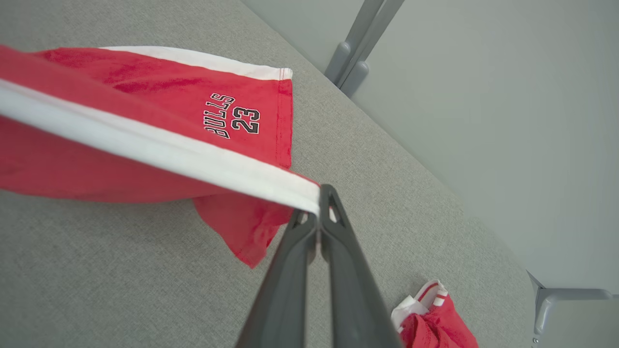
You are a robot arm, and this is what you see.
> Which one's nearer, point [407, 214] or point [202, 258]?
point [202, 258]
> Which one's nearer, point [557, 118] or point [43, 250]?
point [43, 250]
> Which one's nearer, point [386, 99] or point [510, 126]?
point [510, 126]
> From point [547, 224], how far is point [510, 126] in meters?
0.305
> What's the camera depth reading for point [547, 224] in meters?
0.585
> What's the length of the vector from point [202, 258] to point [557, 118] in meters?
0.644
